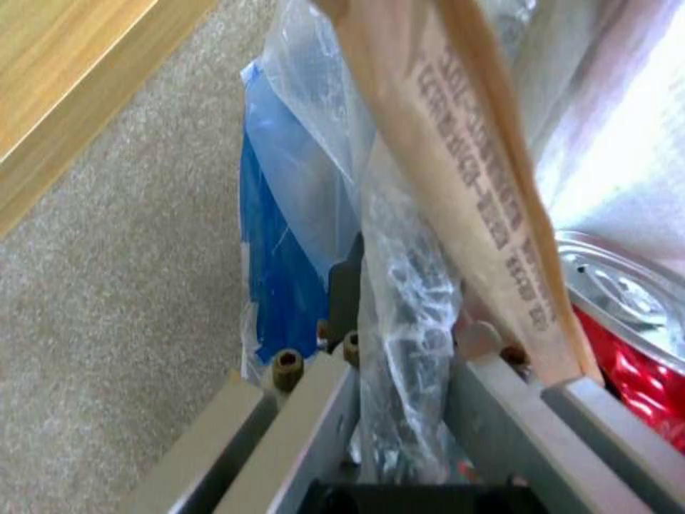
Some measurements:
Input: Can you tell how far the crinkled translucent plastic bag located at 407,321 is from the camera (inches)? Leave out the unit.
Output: 3.5
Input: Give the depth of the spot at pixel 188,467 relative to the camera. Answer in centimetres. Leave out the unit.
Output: 6.8
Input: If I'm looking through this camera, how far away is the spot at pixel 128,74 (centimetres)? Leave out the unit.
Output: 30.2
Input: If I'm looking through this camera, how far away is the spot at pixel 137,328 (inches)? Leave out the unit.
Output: 13.1
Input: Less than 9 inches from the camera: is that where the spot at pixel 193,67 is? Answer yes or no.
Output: no
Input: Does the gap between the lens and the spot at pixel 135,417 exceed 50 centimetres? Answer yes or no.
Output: no
